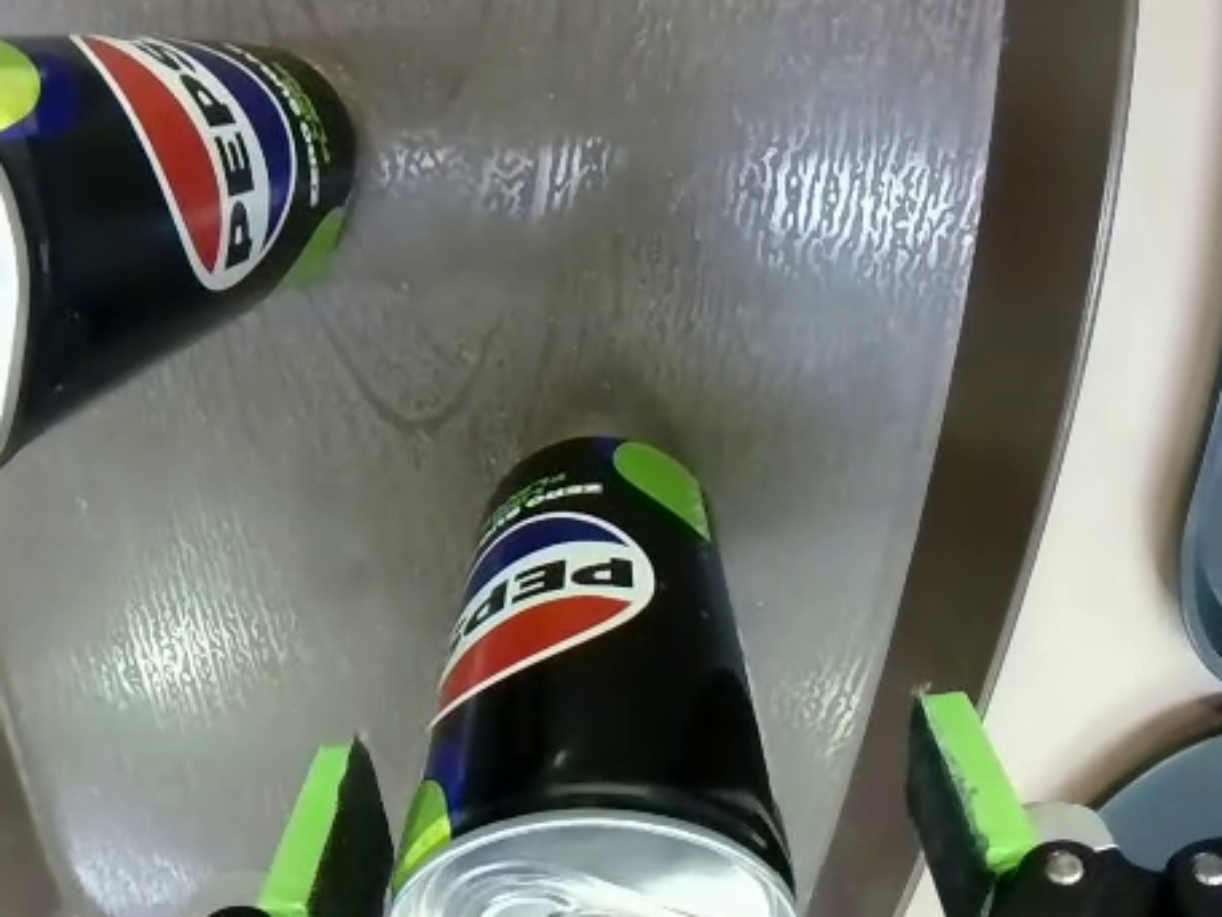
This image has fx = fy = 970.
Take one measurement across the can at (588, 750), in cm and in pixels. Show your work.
Real size ≈ 4.4 cm
Endpoints: (430, 750), (762, 750)
Apparent size = 762 - 430 = 332 px
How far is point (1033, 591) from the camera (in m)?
0.22
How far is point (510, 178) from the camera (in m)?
0.19
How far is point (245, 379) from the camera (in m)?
0.21
